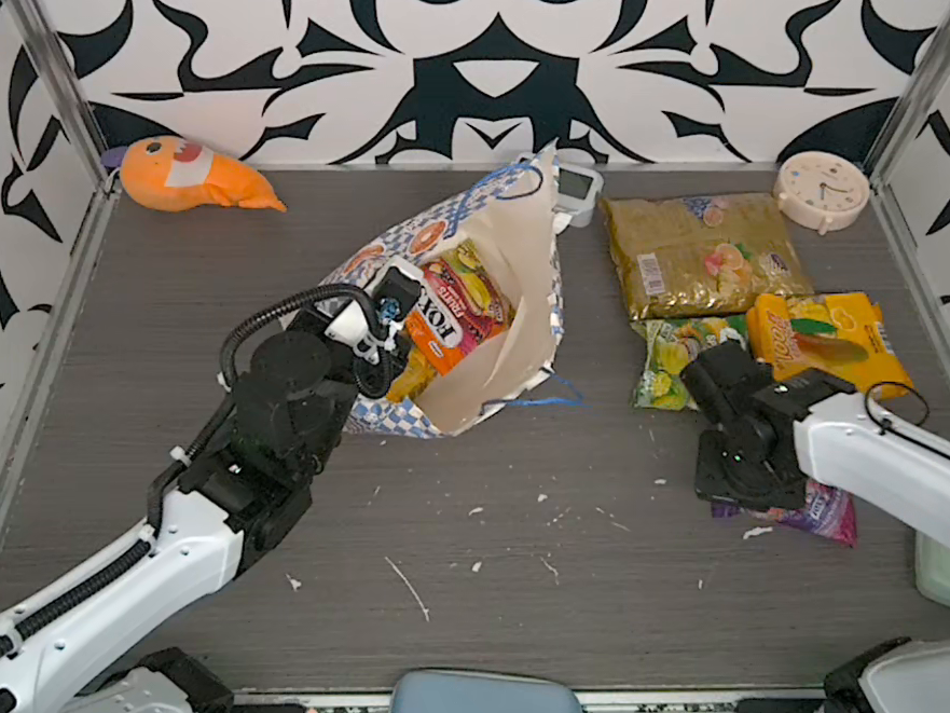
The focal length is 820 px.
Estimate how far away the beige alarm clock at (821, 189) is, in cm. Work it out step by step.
Physical size ≈ 13.1 cm
Endpoints: (789, 157), (853, 221)
Size in the image = √((853 − 789)² + (221 − 157)²) = 91 px
Depth = focal length × physical size ÷ size in the image = 820 × 13.1 ÷ 91 = 118.0 cm
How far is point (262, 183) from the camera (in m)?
1.16
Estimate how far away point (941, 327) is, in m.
1.12
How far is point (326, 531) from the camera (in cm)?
88.7
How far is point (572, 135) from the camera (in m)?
1.25
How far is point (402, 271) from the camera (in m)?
0.66
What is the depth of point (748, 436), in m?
0.66
